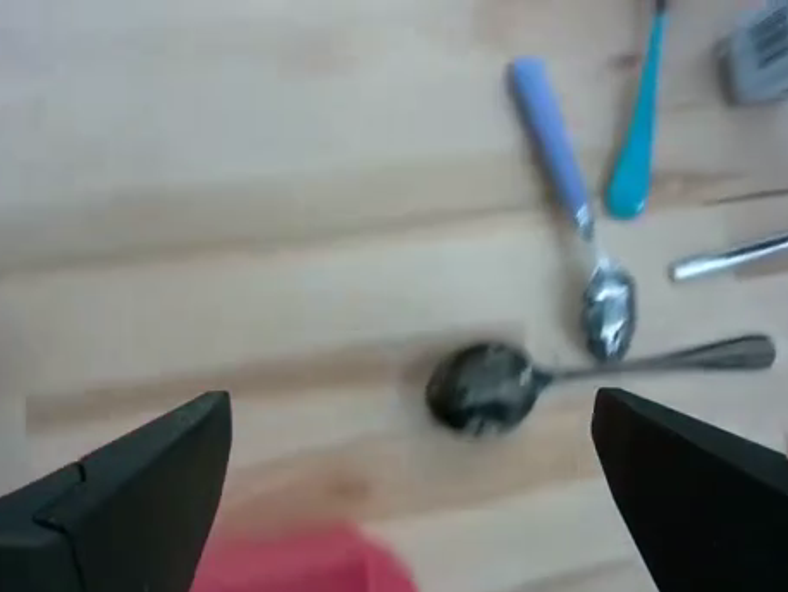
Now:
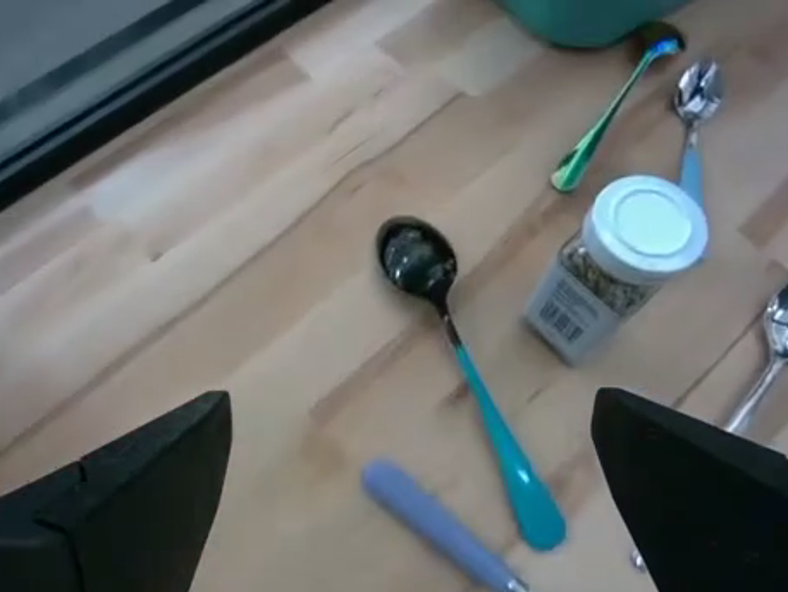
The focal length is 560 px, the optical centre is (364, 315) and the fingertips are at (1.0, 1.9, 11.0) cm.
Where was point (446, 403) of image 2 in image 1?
[608, 65]
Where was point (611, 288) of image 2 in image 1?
out of view
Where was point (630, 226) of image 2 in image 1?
out of view
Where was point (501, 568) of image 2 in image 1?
[581, 194]
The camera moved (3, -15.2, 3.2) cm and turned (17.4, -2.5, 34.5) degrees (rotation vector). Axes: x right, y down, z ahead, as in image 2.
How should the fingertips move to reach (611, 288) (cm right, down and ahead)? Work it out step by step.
In image 1: out of view, so can't triangulate
Depth by eye ≈ 23.1 cm
Right of the camera = (x - centre x) × depth / focal length = (611 - 364) × 23.1 / 560 = 10.2 cm
Down from the camera = (y - centre y) × depth / focal length = (288 - 315) × 23.1 / 560 = -1.1 cm
From the fingertips = (right, down, depth) - fingertips = (10.2, -1.1, 23.1) - (1.0, 1.9, 11.0) = (9.2, -3.0, 12.1) cm
Would closing now pinch that exact spot? no
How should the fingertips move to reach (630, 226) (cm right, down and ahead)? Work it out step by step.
In image 1: out of view, so can't triangulate
Depth by eye ≈ 21.7 cm
Right of the camera = (x - centre x) × depth / focal length = (630 - 364) × 21.7 / 560 = 10.3 cm
Down from the camera = (y - centre y) × depth / focal length = (226 - 315) × 21.7 / 560 = -3.4 cm
From the fingertips = (right, down, depth) - fingertips = (10.3, -3.4, 21.7) - (1.0, 1.9, 11.0) = (9.3, -5.3, 10.7) cm
Would closing now pinch that exact spot? no
